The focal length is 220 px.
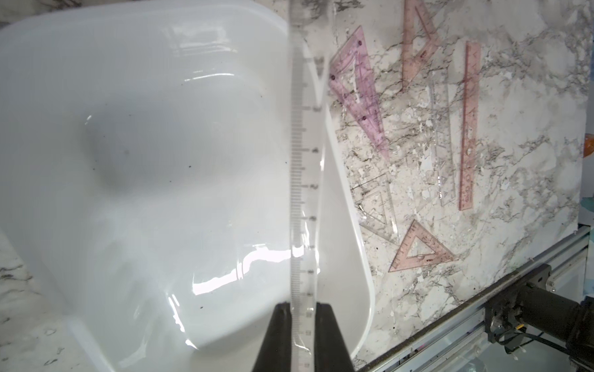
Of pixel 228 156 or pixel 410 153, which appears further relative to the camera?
pixel 410 153

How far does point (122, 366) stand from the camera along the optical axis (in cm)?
14.2

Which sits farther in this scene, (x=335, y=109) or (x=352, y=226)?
(x=335, y=109)

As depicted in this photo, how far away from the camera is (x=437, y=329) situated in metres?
0.322

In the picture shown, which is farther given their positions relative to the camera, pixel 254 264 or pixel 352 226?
pixel 254 264

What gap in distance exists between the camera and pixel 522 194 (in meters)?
0.384

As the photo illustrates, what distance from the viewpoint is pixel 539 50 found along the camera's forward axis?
0.358 meters

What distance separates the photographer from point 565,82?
0.402 metres

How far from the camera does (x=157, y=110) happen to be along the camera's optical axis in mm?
157

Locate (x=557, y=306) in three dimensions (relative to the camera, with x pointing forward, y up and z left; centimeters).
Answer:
(34.2, -17.6, -40.7)

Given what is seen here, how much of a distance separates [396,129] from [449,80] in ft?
0.345

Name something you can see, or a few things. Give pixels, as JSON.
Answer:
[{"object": "clear ruler", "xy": [300, 191]}]

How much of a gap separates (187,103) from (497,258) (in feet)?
1.633

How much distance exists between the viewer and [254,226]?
195mm

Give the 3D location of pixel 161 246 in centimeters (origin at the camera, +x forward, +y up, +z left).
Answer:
(16.9, -4.2, 10.2)

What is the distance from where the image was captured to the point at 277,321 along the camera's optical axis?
81mm

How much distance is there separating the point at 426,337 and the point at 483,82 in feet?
1.132

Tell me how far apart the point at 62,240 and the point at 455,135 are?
40.8cm
